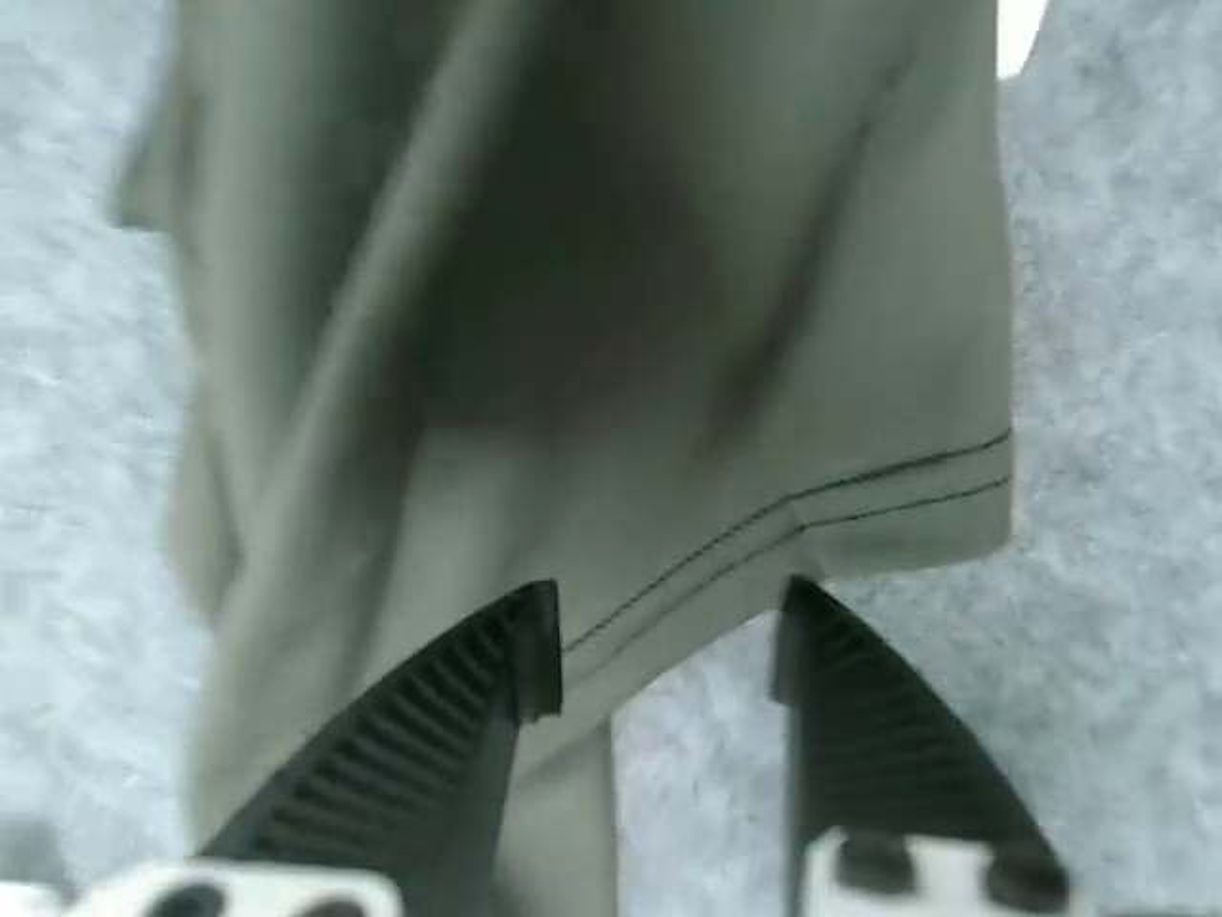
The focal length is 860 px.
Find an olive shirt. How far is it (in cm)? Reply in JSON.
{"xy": [611, 287], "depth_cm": 16.7}
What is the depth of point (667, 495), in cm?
17.4
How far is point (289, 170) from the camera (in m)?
0.17
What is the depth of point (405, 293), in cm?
16.9
